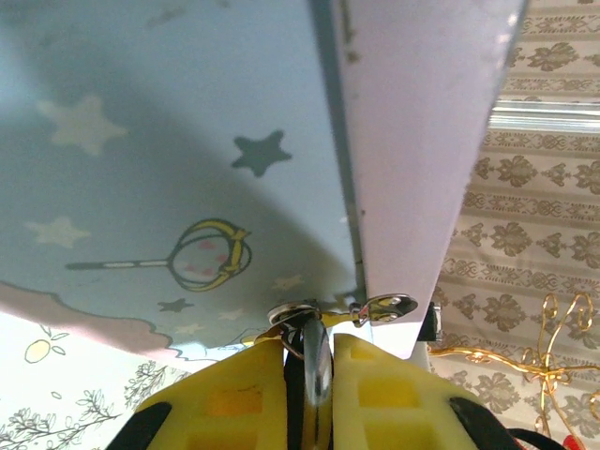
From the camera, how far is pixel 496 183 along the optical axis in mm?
731

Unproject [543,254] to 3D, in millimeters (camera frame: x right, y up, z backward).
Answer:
(448, -54, -675)

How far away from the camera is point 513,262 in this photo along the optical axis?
68.5 cm

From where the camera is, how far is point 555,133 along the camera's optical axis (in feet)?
2.38

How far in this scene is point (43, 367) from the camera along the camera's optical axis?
12.6 cm

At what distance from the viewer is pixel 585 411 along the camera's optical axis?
603mm

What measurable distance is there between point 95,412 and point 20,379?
1.69 inches

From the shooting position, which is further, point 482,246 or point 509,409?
point 482,246

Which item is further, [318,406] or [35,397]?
[35,397]

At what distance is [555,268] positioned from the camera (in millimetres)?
664

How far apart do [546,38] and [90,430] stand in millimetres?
740

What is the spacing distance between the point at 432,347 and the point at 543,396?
0.18 meters

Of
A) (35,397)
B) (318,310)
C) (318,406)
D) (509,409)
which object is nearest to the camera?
(318,406)

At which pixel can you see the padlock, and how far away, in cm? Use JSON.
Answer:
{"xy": [318, 364], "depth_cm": 6.6}

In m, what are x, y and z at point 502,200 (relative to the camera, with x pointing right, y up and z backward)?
(0.396, 0.051, -0.719)

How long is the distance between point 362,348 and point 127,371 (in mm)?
132

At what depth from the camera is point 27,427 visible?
0.12m

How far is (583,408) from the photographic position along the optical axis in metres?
0.60
